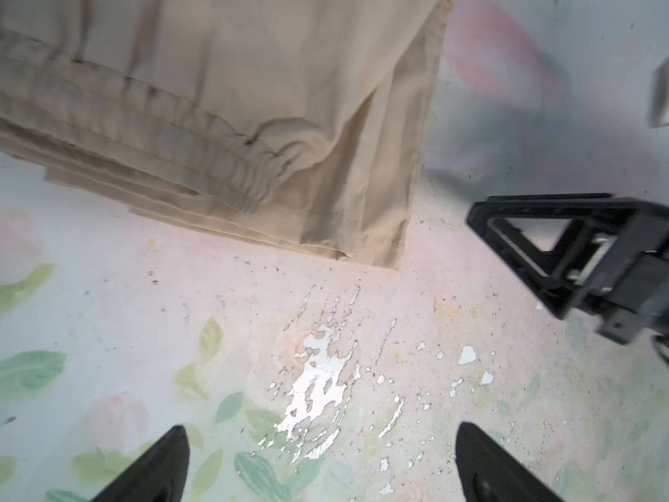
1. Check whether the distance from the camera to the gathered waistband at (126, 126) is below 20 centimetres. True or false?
True.
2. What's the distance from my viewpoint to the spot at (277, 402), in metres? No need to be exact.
Around 0.23 metres.
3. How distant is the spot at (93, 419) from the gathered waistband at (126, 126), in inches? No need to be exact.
Around 7 inches.
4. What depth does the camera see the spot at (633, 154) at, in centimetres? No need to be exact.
Around 36 centimetres.
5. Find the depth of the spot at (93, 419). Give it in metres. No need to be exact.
Around 0.18 metres.
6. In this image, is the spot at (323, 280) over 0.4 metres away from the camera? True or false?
False.
